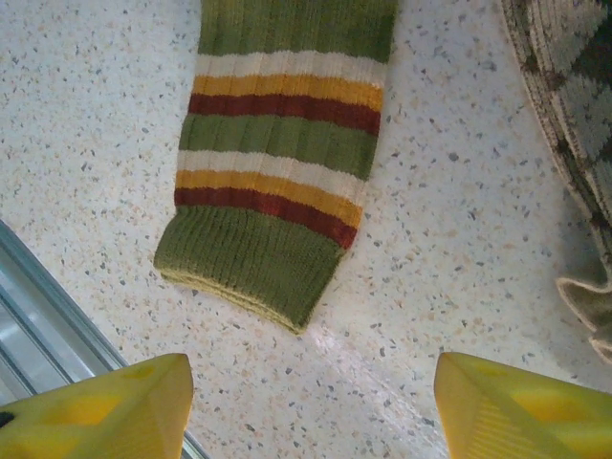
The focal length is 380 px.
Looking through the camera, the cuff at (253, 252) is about 16cm away.
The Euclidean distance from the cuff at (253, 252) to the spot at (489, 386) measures 11cm.
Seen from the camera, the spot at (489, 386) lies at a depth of 7cm.
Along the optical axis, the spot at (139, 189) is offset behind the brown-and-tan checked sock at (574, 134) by 7cm.
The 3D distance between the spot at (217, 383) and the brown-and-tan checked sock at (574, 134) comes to 19cm.
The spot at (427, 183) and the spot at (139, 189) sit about 15cm from each other.
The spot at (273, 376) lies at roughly 18cm from the camera.
